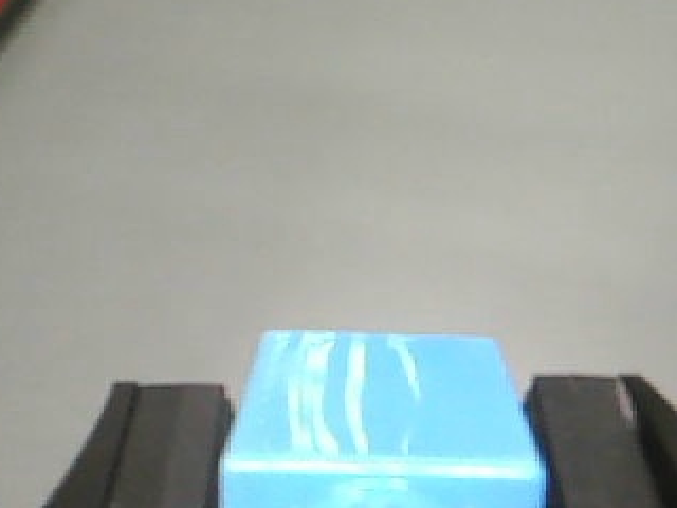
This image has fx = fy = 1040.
(1) Guess how far the block seen at column 371, row 409 is from the lens. [meters]
Solution: approximately 0.11 m
(2) Of the surface at column 223, row 24 and the surface at column 136, row 193, which is a longer way from the camera?
Solution: the surface at column 223, row 24
(3) For this photo, is the surface at column 202, row 305 or the surface at column 525, row 125 closer to the camera?
Solution: the surface at column 202, row 305
(4) Let me check the distance from the block seen at column 371, row 409 to the surface at column 202, row 305. [meters]
Solution: approximately 1.44 m
(5) Is it the case that the surface at column 223, row 333 is closer to the camera than the surface at column 318, row 77?
Solution: yes
(6) What is the Euclidean distance between the surface at column 223, row 333 and the surface at column 273, row 392? [meters]
Solution: approximately 1.40 m
(7) depth from camera for the surface at column 273, row 392
[meters]
Solution: approximately 0.11 m
